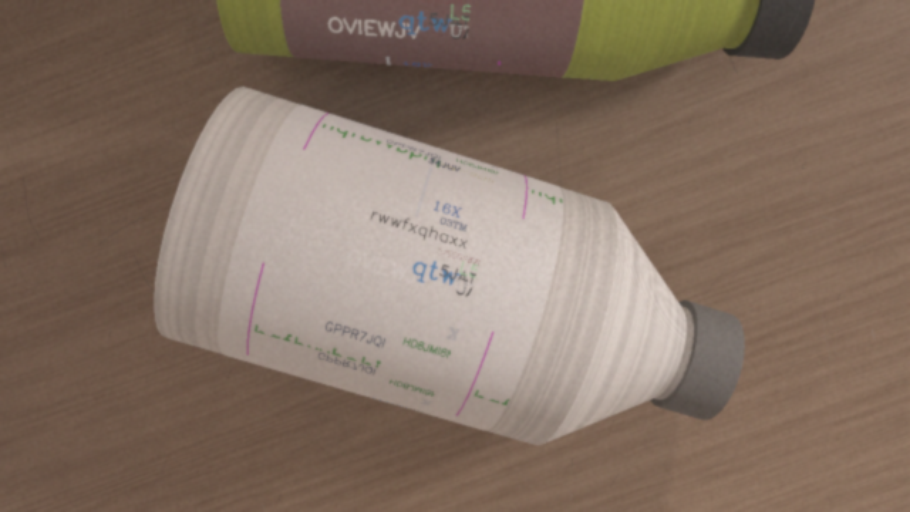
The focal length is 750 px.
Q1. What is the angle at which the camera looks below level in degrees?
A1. 81

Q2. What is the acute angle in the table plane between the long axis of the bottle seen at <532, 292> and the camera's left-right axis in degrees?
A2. 18

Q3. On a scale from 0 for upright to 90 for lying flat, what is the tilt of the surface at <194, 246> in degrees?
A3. 85

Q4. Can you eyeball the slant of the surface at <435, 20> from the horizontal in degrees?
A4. 38

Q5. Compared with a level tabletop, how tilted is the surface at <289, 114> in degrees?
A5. 68

